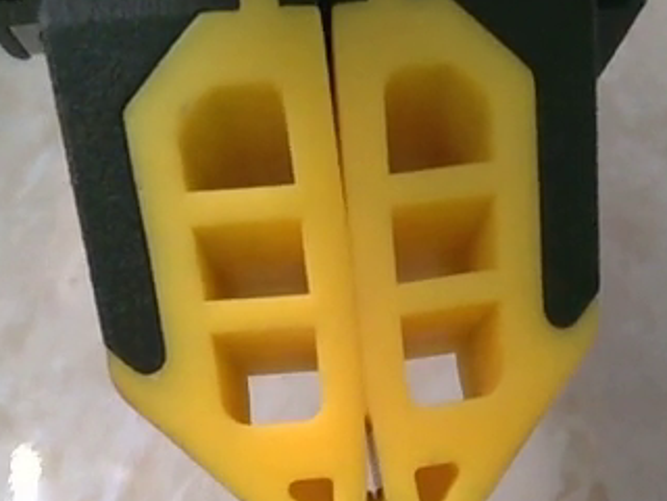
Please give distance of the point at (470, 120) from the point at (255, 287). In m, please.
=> 0.030 meters.
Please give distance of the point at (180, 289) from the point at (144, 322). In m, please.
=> 0.005 meters.
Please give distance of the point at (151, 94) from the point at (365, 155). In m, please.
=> 0.021 meters.
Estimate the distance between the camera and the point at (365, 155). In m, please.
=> 0.082 meters.
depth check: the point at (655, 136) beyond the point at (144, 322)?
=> Yes.
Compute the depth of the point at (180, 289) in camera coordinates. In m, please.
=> 0.083 meters.
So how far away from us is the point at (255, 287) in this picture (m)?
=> 0.094 meters.
